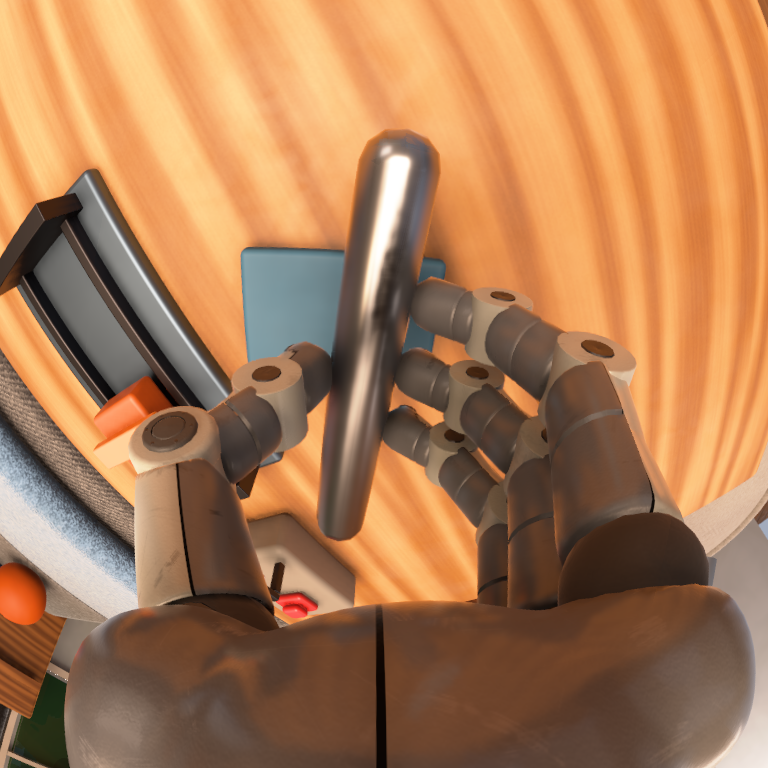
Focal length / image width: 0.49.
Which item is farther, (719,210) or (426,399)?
(719,210)

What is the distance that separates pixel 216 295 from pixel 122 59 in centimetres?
17.9

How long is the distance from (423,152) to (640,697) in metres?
0.129

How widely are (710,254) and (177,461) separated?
1.121 ft

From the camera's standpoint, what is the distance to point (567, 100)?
0.517 ft

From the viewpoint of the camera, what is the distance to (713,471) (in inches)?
13.07

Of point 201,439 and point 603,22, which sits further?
point 603,22

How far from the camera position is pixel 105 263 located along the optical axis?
19.5 cm

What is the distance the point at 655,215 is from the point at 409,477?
0.276 meters

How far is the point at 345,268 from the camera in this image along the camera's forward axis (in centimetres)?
12.7

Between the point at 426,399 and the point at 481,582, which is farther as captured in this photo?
the point at 426,399

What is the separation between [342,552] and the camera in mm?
376

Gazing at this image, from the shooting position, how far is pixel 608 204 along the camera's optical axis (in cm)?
19.0

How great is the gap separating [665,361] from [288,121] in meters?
0.319

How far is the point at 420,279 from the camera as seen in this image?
20.9 centimetres

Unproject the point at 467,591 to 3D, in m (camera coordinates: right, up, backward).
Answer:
(0.108, -0.269, -0.434)

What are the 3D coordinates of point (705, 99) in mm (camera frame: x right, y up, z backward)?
(219, 194, -138)

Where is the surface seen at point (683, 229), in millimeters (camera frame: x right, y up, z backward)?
(210, 108, -193)

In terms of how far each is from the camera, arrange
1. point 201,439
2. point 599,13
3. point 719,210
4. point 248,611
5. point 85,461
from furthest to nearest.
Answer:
point 85,461 > point 719,210 > point 599,13 > point 201,439 > point 248,611

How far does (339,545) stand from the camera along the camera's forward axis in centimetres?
36.8

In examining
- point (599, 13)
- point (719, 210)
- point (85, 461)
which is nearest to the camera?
point (599, 13)

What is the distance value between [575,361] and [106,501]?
0.700 meters

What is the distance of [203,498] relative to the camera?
8.0 centimetres
